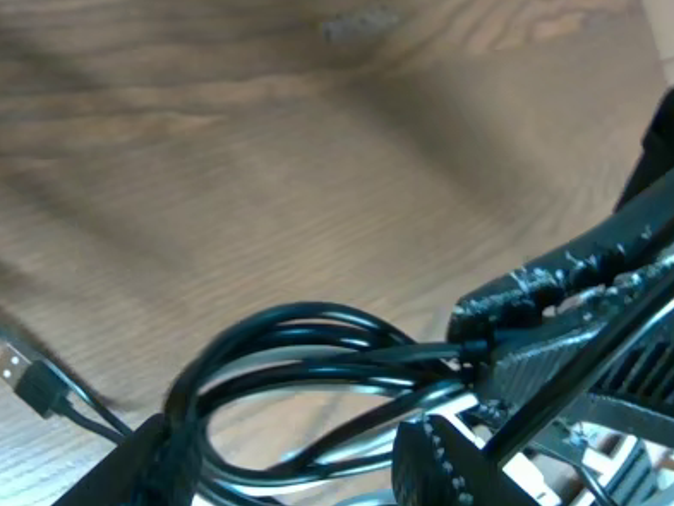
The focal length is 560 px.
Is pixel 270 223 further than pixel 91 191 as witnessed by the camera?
Yes

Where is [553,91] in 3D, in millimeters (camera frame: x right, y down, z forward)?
(214, -161, 567)

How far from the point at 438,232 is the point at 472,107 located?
125 mm

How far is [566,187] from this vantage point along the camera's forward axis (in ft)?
1.835

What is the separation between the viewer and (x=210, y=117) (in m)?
0.330

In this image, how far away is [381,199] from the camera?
1.333 ft

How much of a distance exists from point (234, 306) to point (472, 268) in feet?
0.709

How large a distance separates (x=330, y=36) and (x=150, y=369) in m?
0.259

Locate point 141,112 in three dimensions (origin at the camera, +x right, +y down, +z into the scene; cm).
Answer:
(-11.0, -7.9, 30.4)

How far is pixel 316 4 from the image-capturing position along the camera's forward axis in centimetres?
39.3

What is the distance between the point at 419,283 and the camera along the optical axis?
419 millimetres

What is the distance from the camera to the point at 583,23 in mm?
625

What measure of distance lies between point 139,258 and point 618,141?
55.3cm

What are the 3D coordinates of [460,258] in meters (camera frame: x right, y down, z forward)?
(0.097, 0.004, 0.450)

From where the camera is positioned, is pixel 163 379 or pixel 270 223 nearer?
pixel 163 379

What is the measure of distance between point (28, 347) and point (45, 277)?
3.5 cm

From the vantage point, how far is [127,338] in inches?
11.19

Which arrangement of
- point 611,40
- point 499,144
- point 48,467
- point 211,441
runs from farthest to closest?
point 611,40
point 499,144
point 211,441
point 48,467

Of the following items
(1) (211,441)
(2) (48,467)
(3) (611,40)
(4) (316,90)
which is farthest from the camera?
(3) (611,40)

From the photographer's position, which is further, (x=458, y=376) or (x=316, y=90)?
(x=316, y=90)

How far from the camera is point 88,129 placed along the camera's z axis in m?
0.285

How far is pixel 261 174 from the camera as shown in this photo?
0.347 meters

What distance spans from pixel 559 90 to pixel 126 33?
438mm
